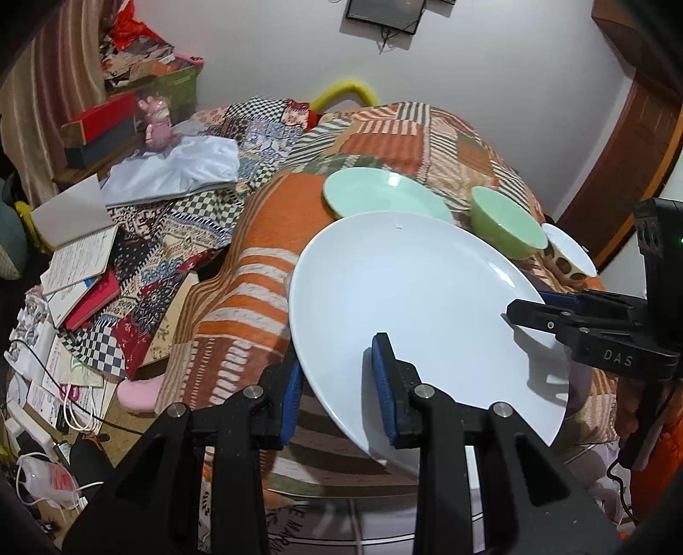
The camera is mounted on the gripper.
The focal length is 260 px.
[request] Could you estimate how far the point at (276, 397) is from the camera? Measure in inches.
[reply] 3.0 in
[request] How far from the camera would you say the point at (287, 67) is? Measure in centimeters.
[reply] 115.6 cm
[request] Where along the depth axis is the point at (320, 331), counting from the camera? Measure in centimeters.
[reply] 11.6 cm
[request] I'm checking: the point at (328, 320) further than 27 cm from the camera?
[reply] no
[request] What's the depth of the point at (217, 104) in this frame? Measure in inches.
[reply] 50.7 in
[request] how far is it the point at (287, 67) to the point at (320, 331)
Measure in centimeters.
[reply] 165.6 cm
